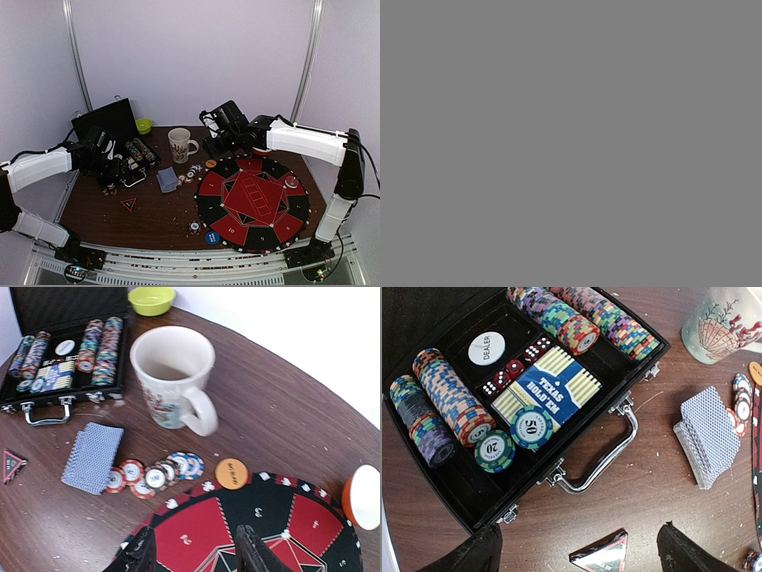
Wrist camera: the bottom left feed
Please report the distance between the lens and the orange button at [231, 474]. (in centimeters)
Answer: The orange button at [231, 474] sits about 29.7 cm away.
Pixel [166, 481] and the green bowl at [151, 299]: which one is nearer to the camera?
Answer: I'd say pixel [166, 481].
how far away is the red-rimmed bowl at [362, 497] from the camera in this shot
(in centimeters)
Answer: It's about 28.2 cm away.
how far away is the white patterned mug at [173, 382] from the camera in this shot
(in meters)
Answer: Roughly 0.198 m.
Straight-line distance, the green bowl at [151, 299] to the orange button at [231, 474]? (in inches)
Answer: I'd say 18.0 in.
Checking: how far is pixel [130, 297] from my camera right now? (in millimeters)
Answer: That's 405 mm.
